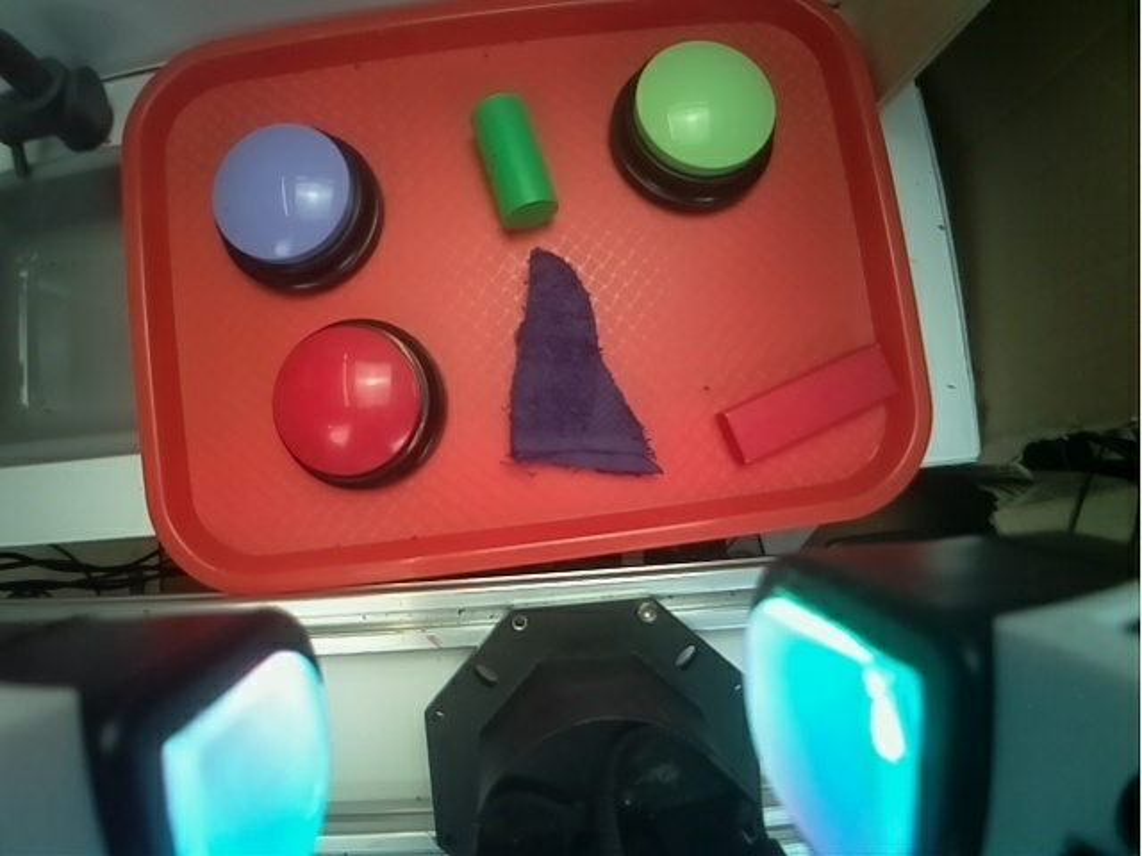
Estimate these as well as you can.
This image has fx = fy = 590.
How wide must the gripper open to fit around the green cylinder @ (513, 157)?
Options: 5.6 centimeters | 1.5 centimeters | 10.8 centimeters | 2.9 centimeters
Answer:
2.9 centimeters
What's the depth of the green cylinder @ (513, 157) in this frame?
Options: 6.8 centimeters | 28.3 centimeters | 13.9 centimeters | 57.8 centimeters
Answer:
28.3 centimeters
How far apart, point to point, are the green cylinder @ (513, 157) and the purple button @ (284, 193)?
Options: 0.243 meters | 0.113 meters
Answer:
0.113 meters
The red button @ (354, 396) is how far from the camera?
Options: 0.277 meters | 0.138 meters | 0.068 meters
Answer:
0.277 meters
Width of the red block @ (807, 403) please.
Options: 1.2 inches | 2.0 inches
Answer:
1.2 inches
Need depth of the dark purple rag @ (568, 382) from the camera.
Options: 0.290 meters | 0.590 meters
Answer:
0.290 meters
